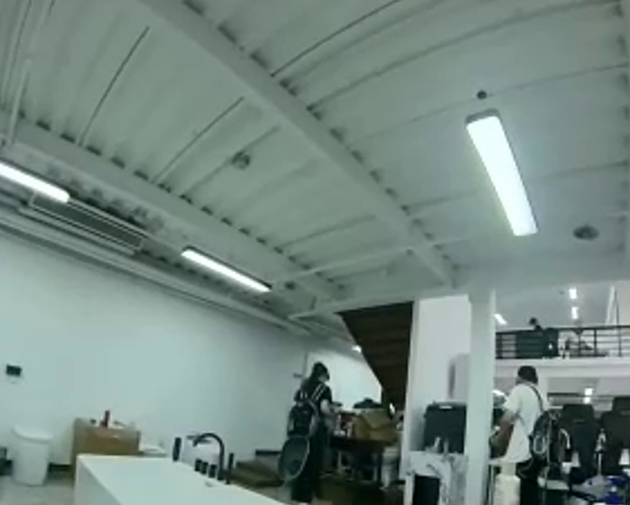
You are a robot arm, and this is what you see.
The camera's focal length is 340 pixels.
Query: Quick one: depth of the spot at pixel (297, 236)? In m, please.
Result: 3.97
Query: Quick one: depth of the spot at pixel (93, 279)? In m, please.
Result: 4.08
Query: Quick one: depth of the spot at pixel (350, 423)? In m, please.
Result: 4.03
